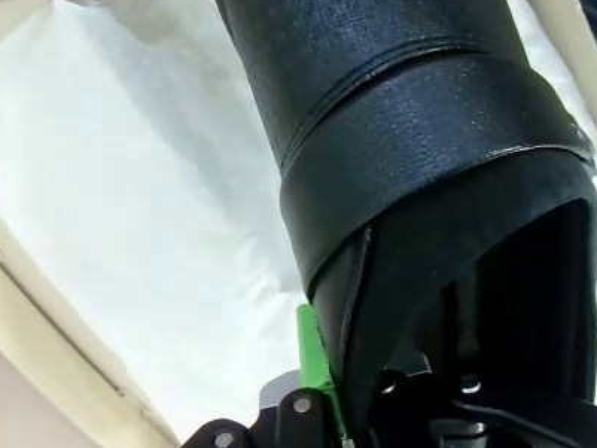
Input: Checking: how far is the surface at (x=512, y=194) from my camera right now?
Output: Roughly 3.5 in.
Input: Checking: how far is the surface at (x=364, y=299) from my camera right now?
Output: Roughly 3.8 in.
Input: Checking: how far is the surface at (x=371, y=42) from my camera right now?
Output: Roughly 3.9 in.
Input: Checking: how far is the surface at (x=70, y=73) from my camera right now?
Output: Roughly 8.7 in.
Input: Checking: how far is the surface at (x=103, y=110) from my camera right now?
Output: Roughly 9.0 in.
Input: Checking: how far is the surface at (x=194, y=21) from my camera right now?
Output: Roughly 9.6 in.
